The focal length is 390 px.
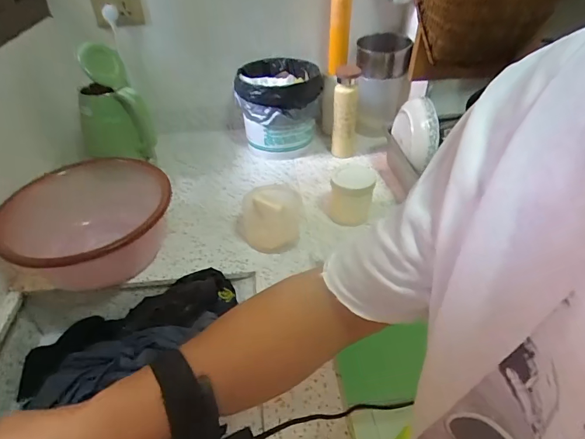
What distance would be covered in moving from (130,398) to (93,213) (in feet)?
1.990

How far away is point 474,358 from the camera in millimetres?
246

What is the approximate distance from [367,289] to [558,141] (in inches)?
6.27

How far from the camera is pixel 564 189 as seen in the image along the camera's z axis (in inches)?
8.04

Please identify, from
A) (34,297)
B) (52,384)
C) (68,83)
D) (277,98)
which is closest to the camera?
(52,384)

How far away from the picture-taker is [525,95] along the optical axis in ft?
0.751

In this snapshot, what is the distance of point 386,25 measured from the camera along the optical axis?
101.4cm

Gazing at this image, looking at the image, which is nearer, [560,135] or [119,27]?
[560,135]

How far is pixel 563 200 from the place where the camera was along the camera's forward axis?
0.670ft

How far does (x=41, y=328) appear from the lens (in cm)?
76.3

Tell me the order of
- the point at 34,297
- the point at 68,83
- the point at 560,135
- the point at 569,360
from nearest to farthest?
the point at 569,360, the point at 560,135, the point at 34,297, the point at 68,83

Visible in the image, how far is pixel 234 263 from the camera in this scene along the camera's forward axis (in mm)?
742

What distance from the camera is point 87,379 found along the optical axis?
611 millimetres

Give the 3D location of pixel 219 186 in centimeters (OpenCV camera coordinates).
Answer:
(-17.9, -8.1, 94.4)

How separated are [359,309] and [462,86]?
0.875 metres

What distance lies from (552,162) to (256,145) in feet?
2.766

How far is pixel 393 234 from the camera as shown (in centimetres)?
31.2

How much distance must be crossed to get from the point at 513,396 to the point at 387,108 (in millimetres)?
955

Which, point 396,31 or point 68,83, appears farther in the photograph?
point 396,31

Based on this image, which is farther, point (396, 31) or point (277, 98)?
point (396, 31)

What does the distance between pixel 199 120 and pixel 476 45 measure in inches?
28.79

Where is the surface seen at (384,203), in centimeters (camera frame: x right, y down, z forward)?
(20.2, -3.6, 88.3)

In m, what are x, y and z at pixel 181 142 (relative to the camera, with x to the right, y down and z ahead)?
(-0.297, -0.204, 1.034)
